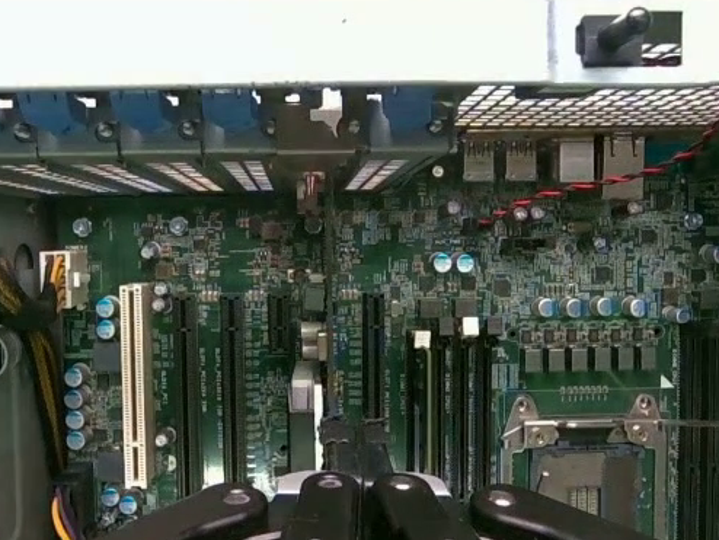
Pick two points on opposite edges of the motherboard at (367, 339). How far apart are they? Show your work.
Physical size ≈ 28.3 cm
Edges: (64, 332), (701, 348)
Size in the image = √((701 - 64)² + (348 - 332)²) = 637 px
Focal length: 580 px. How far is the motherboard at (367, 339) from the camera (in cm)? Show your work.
Depth = focal length · physical size / size in the image = 580 · 28.3 / 637 = 25.8 cm
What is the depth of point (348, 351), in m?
0.251
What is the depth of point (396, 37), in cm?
10.0
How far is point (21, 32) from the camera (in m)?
0.098
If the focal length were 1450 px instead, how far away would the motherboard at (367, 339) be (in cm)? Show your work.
Depth = focal length · physical size / size in the image = 1450 · 28.3 / 637 = 64.4 cm
